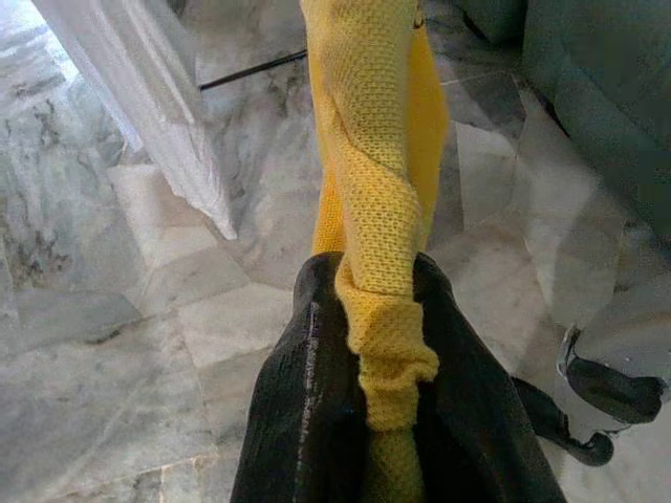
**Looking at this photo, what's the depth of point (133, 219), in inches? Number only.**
40.4

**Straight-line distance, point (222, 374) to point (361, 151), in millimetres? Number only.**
826

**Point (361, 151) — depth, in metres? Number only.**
0.068

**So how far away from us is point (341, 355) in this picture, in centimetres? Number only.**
6.0

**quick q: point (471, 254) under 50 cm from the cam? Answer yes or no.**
No.

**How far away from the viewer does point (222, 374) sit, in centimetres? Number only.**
82.0

